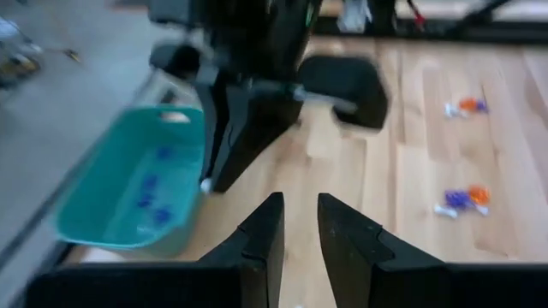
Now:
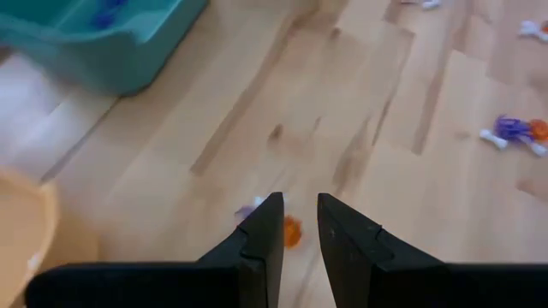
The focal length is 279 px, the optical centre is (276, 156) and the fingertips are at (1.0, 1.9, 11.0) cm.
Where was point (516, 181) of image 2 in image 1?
[474, 242]
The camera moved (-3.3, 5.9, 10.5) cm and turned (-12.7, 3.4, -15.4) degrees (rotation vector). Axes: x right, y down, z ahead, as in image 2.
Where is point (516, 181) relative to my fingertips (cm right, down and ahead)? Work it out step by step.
Same point in image 1: (474, 242)
Lens distortion: small
With the camera's turn undone = (474, 242) rotated by (12.7, -3.4, 15.4) degrees = (421, 219)
Disparity in x = 421 − 516 = -95 px
Pixels from centre = 421 − 276 = 145 px
Depth = (focal length × move right − pixels from centre × move ahead) ÷ disparity = (279 × (-3.3) − 145 × 10.5) ÷ (-95) = (-920.7 − 1522.5) ÷ (-95) = -2443.2 ÷ (-95) = 25.7 cm
Right of the camera ≈ 22.5 cm
Down from the camera ≈ 2.4 cm
From the fingertips = (right, down, depth) − fingertips = (22.5, 2.4, 25.7) − (1.0, 1.9, 11.0) = (21.5, 0.5, 14.7) cm
Between the fingers? no
